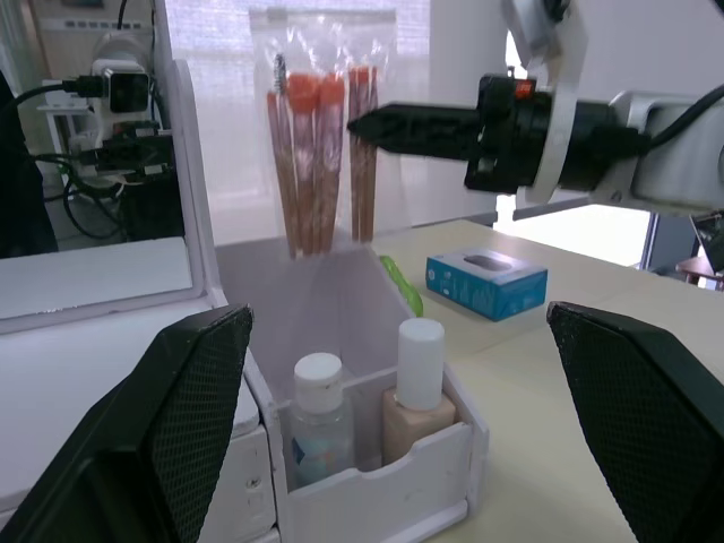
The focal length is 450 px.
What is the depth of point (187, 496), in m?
0.066
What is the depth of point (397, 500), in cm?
23.1
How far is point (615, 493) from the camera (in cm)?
7.5
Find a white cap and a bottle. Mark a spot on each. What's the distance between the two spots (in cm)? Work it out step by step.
White cap: at (421, 345), depth ≈ 23.4 cm
Bottle: at (322, 424), depth ≈ 21.7 cm
Gap across the image ≈ 6.2 cm
Depth gap = 23.4 − 21.7 = 1.7 cm
Distance = √(gap across the image² + depth gap²) = √(6.2² + 1.7²) = 6.4 cm
